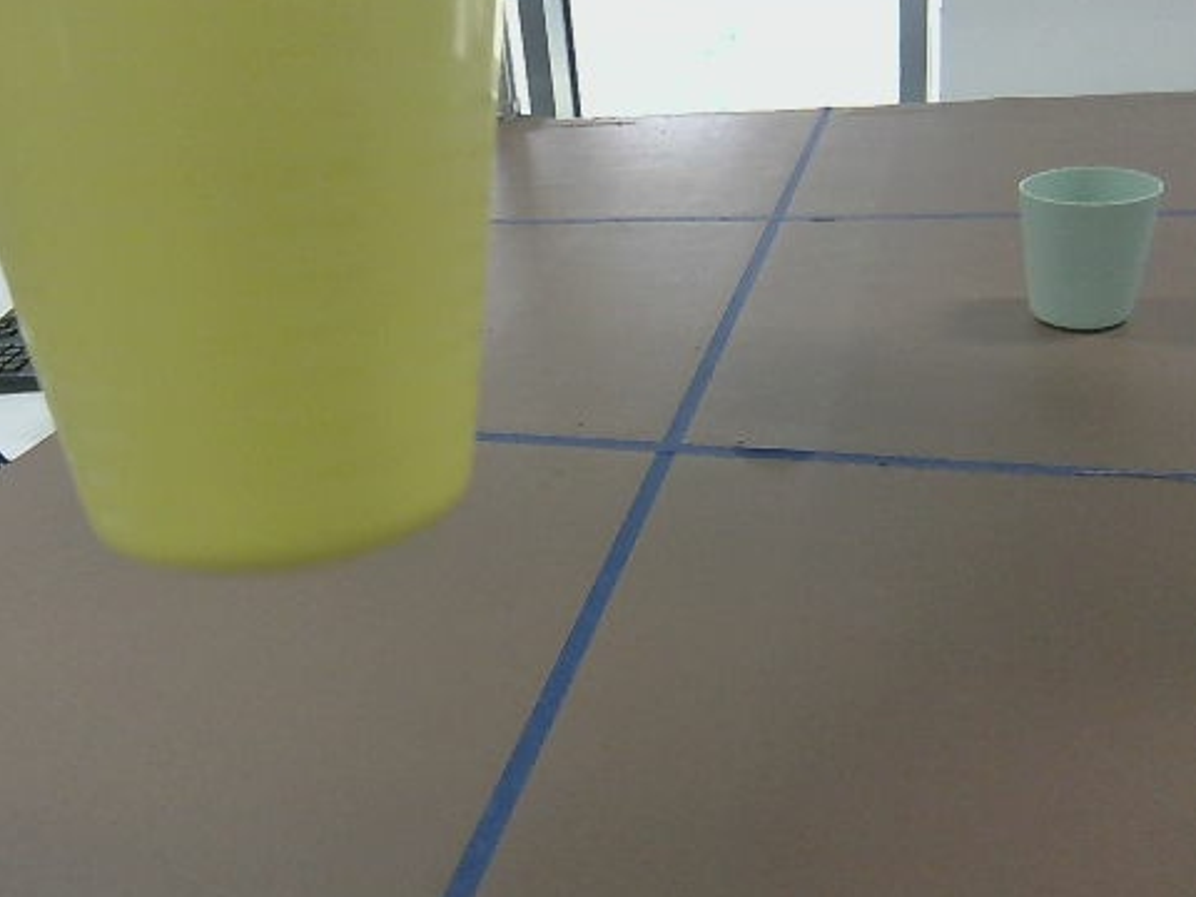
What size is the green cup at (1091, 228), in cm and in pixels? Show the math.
True size ≈ 10.2 cm
Edges: (1091, 168), (1091, 330)
Apparent size = 330 - 168 = 162 px
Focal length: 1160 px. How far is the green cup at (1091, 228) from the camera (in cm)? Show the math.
Depth = focal length × true size / apparent size = 1160 × 10.2 / 162 = 73.0 cm
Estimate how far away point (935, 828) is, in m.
0.382
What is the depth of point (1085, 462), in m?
0.572
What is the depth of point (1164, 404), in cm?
61.3
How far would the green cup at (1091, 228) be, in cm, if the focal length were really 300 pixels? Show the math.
Depth = focal length × true size / apparent size = 300 × 10.2 / 162 = 18.9 cm
